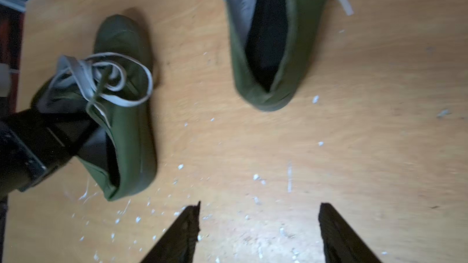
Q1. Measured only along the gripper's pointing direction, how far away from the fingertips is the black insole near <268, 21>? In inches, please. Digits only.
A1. 7

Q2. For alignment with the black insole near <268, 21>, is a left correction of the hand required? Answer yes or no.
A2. No

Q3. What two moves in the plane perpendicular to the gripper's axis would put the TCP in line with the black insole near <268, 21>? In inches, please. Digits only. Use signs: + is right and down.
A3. 1, -3

